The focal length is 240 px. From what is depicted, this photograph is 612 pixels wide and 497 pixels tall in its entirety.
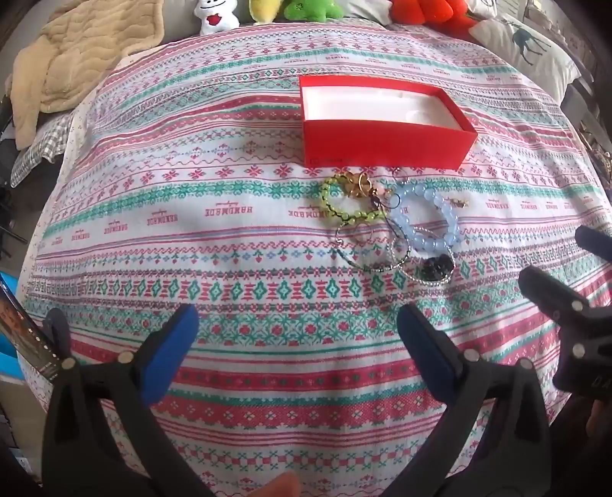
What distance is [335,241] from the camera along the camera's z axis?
18.9 cm

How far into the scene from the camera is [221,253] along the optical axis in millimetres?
186

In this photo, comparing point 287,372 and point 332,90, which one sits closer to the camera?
point 287,372

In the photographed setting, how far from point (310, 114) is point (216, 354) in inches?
8.64

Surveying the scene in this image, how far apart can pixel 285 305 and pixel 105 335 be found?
0.176 m

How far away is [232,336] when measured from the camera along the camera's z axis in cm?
15.0

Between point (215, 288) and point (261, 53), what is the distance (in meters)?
0.413

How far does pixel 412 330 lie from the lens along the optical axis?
87 mm

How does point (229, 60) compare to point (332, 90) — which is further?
point (229, 60)

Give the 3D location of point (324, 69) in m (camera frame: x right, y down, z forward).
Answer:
(0.041, -0.253, 0.279)

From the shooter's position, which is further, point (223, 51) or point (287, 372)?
point (223, 51)

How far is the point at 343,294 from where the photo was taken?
0.170 meters

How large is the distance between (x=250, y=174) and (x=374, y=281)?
14.8 centimetres

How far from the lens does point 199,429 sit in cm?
11.9

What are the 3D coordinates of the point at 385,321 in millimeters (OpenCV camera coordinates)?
(64, 57, 153)

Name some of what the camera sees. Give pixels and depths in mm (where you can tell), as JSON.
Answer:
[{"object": "pale blue bead bracelet", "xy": [432, 218]}, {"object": "red box", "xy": [386, 147], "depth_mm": 197}, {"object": "green bead bracelet", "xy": [337, 202]}]

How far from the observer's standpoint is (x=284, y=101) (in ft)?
0.871

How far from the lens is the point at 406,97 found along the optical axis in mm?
217
